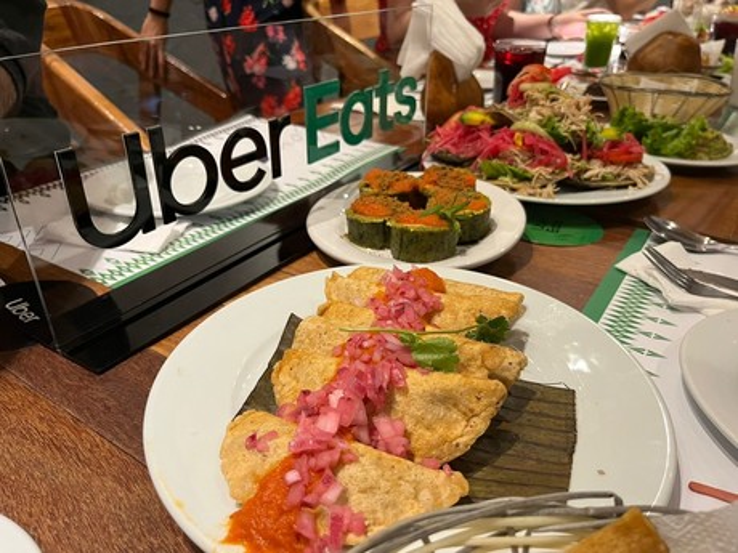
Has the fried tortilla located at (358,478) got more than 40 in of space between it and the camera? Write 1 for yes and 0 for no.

0

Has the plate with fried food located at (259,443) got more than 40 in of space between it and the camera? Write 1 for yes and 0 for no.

0

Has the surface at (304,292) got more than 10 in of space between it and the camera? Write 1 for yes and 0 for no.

1

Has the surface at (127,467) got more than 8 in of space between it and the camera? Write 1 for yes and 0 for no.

1

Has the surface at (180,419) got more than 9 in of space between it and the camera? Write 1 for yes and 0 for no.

1

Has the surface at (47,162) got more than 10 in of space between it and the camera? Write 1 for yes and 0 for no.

1

